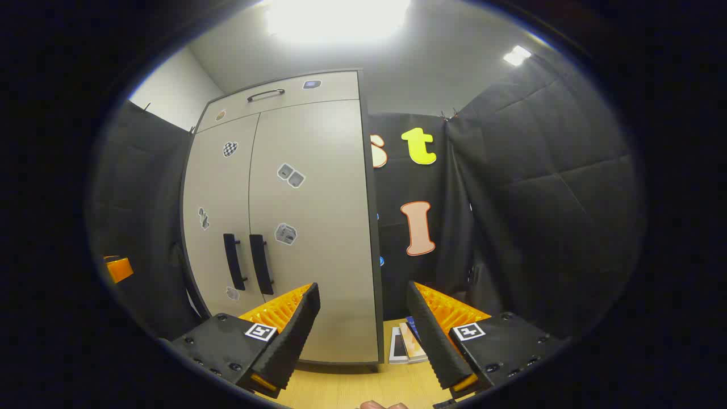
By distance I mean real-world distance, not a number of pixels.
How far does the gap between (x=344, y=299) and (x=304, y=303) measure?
25.7 cm

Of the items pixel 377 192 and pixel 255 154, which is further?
pixel 377 192

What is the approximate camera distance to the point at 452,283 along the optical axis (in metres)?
0.873

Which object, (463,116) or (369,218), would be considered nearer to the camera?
(369,218)

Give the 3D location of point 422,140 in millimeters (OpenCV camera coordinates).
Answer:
(364, -481, 1019)

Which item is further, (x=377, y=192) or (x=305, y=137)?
(x=377, y=192)

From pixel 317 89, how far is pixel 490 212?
0.733 meters

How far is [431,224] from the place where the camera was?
1037mm

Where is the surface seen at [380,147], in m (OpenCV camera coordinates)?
(0.098, -0.422, 1.056)

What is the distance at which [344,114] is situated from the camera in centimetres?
35.5

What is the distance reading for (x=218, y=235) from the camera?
0.324 m

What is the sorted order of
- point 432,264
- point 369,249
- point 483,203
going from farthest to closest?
point 432,264 → point 483,203 → point 369,249

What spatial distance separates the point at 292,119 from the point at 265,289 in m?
0.425

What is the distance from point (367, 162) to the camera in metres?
0.347

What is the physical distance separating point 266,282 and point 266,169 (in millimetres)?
265

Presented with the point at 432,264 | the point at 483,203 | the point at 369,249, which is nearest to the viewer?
the point at 369,249

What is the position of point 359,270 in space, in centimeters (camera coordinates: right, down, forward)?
(-1.0, 13.4, 33.3)

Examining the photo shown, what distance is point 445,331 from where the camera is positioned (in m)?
0.070

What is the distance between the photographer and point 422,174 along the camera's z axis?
1055 millimetres

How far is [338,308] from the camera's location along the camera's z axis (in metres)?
0.326

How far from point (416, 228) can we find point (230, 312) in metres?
1.001

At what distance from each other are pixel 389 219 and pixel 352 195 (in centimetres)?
71.7

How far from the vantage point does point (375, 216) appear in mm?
339
